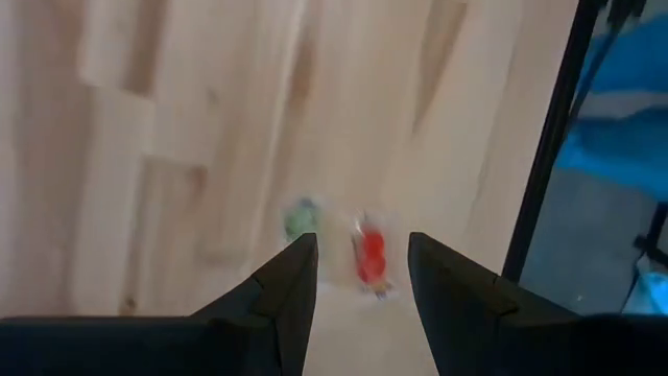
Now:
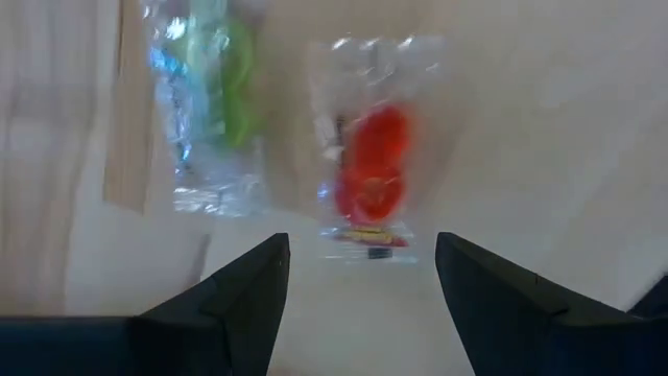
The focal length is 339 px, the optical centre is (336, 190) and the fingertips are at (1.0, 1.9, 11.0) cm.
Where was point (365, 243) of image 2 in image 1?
[371, 289]
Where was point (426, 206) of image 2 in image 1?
[398, 271]
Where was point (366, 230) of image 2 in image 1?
[372, 283]
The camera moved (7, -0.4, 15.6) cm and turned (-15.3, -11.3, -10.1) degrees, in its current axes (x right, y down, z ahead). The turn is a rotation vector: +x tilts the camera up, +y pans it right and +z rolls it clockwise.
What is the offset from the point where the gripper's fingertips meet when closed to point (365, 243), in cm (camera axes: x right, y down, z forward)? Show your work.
In image 1: (371, 289)
Lens distortion: small
With the camera's turn undone = (371, 289) rotated by (15.3, 11.3, 10.1) degrees = (428, 208)
Parallax in x = 428 - 365 = 63 px
Pixels from centre = 428 - 336 = 92 px
Depth = (focal length × move right - pixels from centre × move ahead) / parallax = (339 × 7 - 92 × 15.6) / 63 = (2373 - 1435.2) / 63 = 937.8 / 63 = 14.9 cm
Right of the camera = (x - centre x) × depth / focal length = (365 - 336) × 14.9 / 339 = 1.3 cm
Down from the camera = (y - centre y) × depth / focal length = (243 - 190) × 14.9 / 339 = 2.3 cm
From the fingertips = (right, down, depth) - fingertips = (1.3, 2.3, 14.9) - (1.0, 1.9, 11.0) = (0.3, 0.4, 3.9) cm
Between the fingers? no
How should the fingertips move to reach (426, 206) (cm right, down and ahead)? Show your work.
In image 1: (398, 271)
Lens distortion: small
With the camera's turn undone = (398, 271) rotated by (15.3, 11.3, 10.1) degrees = (460, 197)
Parallax in x = 460 - 426 = 34 px
Pixels from centre = 460 - 336 = 124 px
Depth = (focal length × move right - pixels from centre × move ahead) / parallax = (339 × 7 - 124 × 15.6) / 34 = (2373 - 1934.4) / 34 = 438.6 / 34 = 12.9 cm
Right of the camera = (x - centre x) × depth / focal length = (426 - 336) × 12.9 / 339 = 3.4 cm
Down from the camera = (y - centre y) × depth / focal length = (206 - 190) × 12.9 / 339 = 0.6 cm
From the fingertips = (right, down, depth) - fingertips = (3.4, 0.6, 12.9) - (1.0, 1.9, 11.0) = (2.4, -1.3, 1.9) cm
Between the fingers? no
